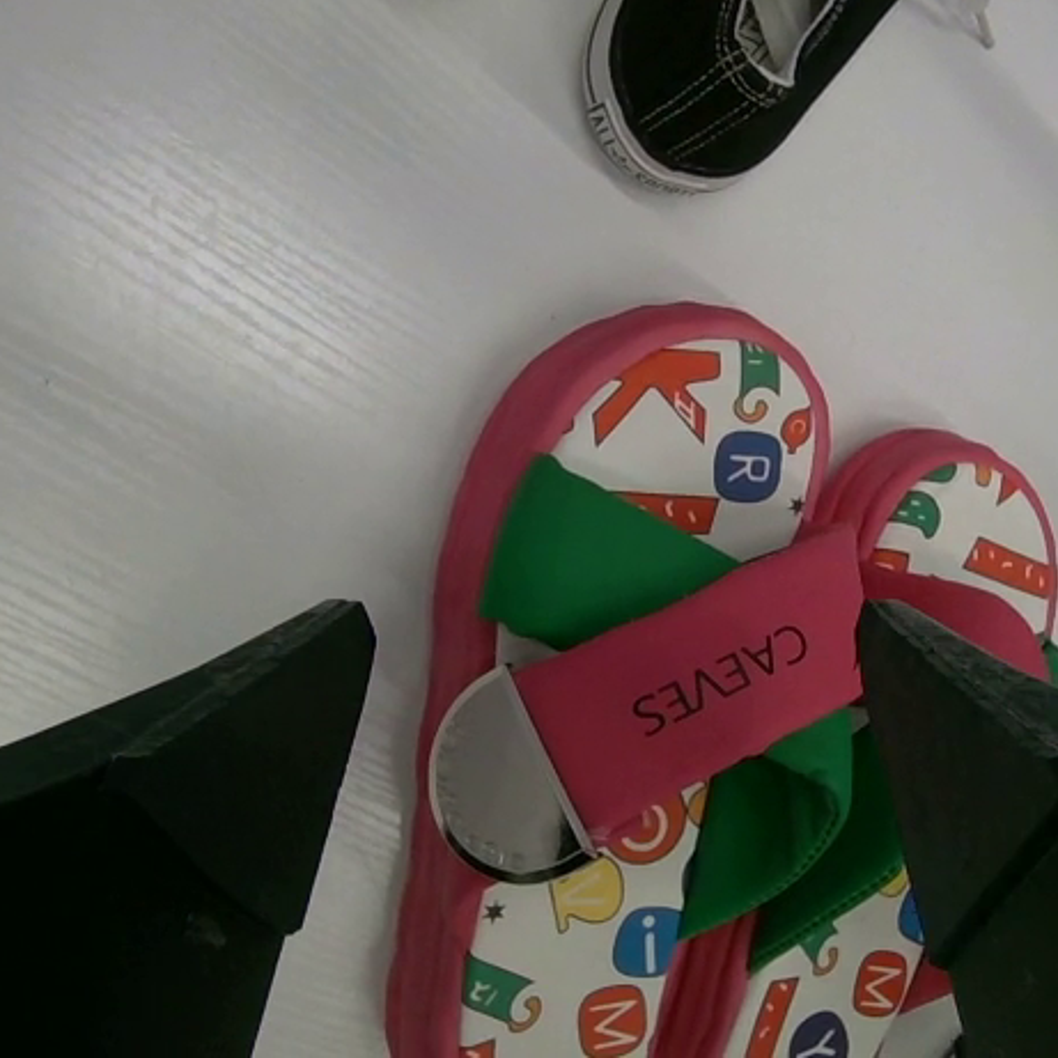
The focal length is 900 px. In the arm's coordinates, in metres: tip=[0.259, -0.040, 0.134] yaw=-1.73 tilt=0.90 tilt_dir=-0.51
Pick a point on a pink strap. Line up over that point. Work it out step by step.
Pink strap: pixel (682, 691)
Going straight down, the gripper lands at: (474, 558)
Gap right in the image ≈ 0.039 m
Gap up in the image ≈ -0.029 m
Image right, in the arm's axes = (cos(yaw), sin(yaw)) = (cos(-1.73), sin(-1.73)) = (-0.159, -0.987)
Image up, in the arm's axes = (-sin(yaw), cos(yaw)) = (0.987, -0.159)
Move = gap right × image right + gap up × image up = 0.039 × (-0.159, -0.987) + (-0.029) × (0.987, -0.159) = (-0.035, -0.034) m
Goal = tip + move = (0.259, -0.040) + (-0.035, -0.034) = (0.224, -0.074) m
Length of the move = √((-0.035)² + (-0.034)²) = 0.049 m
Lined up already (within 0.02 m)? 0.049 ≥ 0.02, so no
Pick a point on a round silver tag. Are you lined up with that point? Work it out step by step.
Round silver tag: pixel (499, 804)
Going straight down, the gripper lands at: (474, 558)
Gap right in the image ≈ -0.003 m
Gap up in the image ≈ -0.055 m
Image right, in the arm's axes = (cos(yaw), sin(yaw)) = (cos(-1.73), sin(-1.73)) = (-0.159, -0.987)
Image up, in the arm's axes = (-sin(yaw), cos(yaw)) = (0.987, -0.159)
Move = gap right × image right + gap up × image up = -0.003 × (-0.159, -0.987) + (-0.055) × (0.987, -0.159) = (-0.054, 0.012) m
Goal = tip + move = (0.259, -0.040) + (-0.054, 0.012) = (0.205, -0.028) m
Length of the move = √((-0.054)² + 0.012²) = 0.055 m
Lined up (within 0.02 m)? 0.055 ≥ 0.02, so no
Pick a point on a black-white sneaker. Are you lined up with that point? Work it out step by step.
Black-white sneaker: pixel (714, 49)
Going straight down, the gripper lands at: (474, 558)
Gap right in the image ≈ 0.049 m
Gap up in the image ≈ 0.123 m
Image right, in the arm's axes = (cos(yaw), sin(yaw)) = (cos(-1.73), sin(-1.73)) = (-0.159, -0.987)
Image up, in the arm's axes = (-sin(yaw), cos(yaw)) = (0.987, -0.159)
Move = gap right × image right + gap up × image up = 0.049 × (-0.159, -0.987) + 0.123 × (0.987, -0.159) = (0.114, -0.068) m
Goal = tip + move = (0.259, -0.040) + (0.114, -0.068) = (0.373, -0.108) m
Length of the move = √(0.114² + (-0.068)²) = 0.133 m
Lined up (within 0.02 m)? 0.133 ≥ 0.02, so no
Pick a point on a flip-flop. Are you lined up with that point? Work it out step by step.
Flip-flop: pixel (652, 460)
Going straight down, the gripper lands at: (474, 558)
Gap right in the image ≈ 0.048 m
Gap up in the image ≈ 0.026 m
Image right, in the arm's axes = (cos(yaw), sin(yaw)) = (cos(-1.73), sin(-1.73)) = (-0.159, -0.987)
Image up, in the arm's axes = (-sin(yaw), cos(yaw)) = (0.987, -0.159)
Move = gap right × image right + gap up × image up = 0.048 × (-0.159, -0.987) + 0.026 × (0.987, -0.159) = (0.018, -0.052) m
Goal = tip + move = (0.259, -0.040) + (0.018, -0.052) = (0.277, -0.092) m
Length of the move = √(0.018² + (-0.052)²) = 0.055 m
Lined up (within 0.02 m)? 0.055 ≥ 0.02, so no
